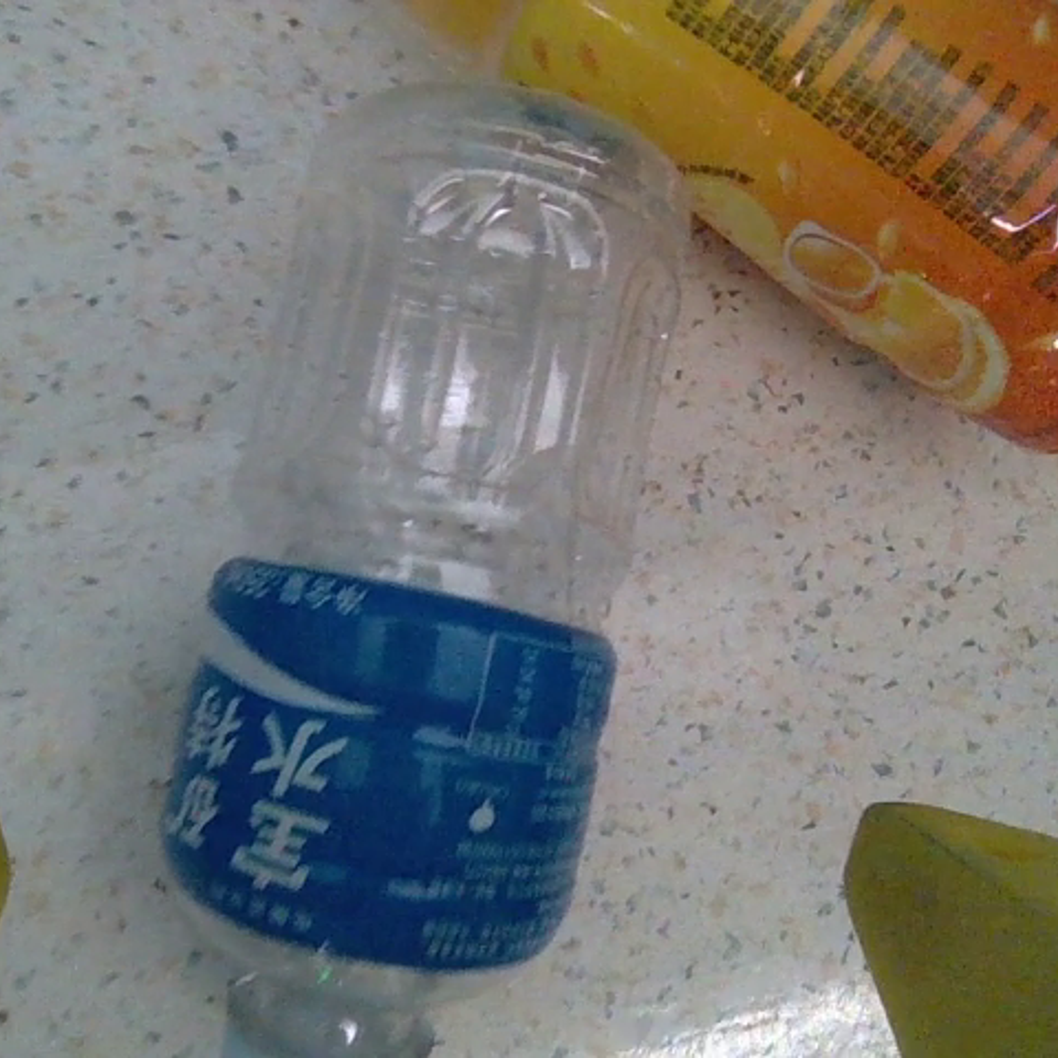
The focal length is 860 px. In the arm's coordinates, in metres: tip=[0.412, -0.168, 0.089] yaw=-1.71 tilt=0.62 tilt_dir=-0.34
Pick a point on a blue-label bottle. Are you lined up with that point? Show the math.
Blue-label bottle: at (446, 574)
Spot straight below the gripper: (411, 821)
Offset right in the picture ≈ 0.005 m
Offset up in the picture ≈ 0.030 m
Picture right, in the arm's axes = (cos(yaw), sin(yaw)) = (cos(-1.71), sin(-1.71)) = (-0.139, -0.990)
Picture up, in the arm's axes = (-sin(yaw), cos(yaw)) = (0.990, -0.139)
Move = offset right · picture right + offset up · picture up = 0.005 · (-0.139, -0.990) + 0.030 · (0.990, -0.139) = (0.029, -0.009) m
Goal = tip + move = (0.412, -0.168) + (0.029, -0.009) = (0.441, -0.177) m
Length of the move = √(0.029² + (-0.009)²) = 0.030 m
Lined up (within 0.02 m)? 0.030 ≥ 0.02, so no
